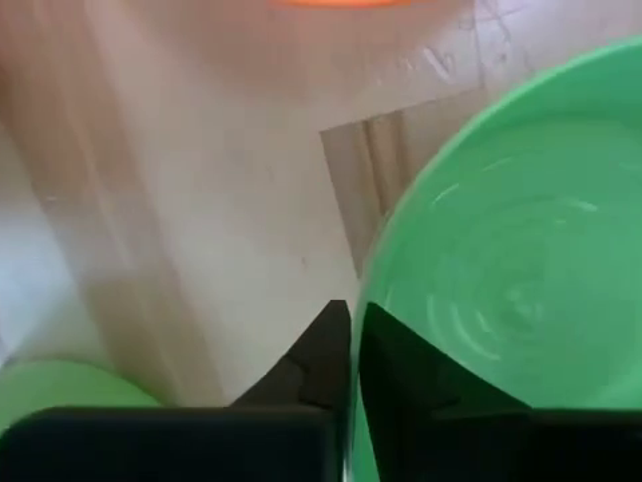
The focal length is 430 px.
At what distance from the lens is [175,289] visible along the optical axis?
0.139 meters

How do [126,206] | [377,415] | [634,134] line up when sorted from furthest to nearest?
[126,206] → [634,134] → [377,415]

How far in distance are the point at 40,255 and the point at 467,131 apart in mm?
137

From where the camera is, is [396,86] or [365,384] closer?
[365,384]

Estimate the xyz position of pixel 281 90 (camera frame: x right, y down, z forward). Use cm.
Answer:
(-1.1, -4.0, 11.6)

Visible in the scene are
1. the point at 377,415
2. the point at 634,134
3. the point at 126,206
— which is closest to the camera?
the point at 377,415

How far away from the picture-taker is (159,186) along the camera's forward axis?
0.128m

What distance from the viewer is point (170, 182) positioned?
0.418ft

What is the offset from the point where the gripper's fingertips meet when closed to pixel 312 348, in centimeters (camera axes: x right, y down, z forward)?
(-1.0, 0.0, -3.2)

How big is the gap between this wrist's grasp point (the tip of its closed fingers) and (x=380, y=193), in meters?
0.036

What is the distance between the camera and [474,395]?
0.062 m

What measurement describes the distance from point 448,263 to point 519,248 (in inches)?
0.81

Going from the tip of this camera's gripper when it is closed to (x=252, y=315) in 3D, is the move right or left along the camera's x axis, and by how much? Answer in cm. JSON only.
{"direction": "left", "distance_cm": 3.0}

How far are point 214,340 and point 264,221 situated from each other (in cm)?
4.6

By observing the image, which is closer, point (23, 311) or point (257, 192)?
point (257, 192)

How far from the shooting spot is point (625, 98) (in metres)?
0.104

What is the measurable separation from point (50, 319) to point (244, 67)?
0.109 meters

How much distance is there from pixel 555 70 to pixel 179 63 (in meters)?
0.093

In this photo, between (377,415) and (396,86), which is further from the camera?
(396,86)

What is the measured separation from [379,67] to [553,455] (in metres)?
0.098

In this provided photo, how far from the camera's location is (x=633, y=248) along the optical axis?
0.124m

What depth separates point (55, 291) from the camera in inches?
5.68

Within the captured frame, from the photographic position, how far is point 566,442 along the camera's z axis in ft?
0.118

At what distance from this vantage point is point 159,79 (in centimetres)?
11.9

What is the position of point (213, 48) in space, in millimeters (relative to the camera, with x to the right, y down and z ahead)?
(-29, -51, 115)

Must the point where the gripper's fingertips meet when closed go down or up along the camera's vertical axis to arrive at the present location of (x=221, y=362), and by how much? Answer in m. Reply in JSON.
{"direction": "down", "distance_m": 0.021}

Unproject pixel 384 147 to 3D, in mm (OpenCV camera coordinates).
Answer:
(17, -25, 118)
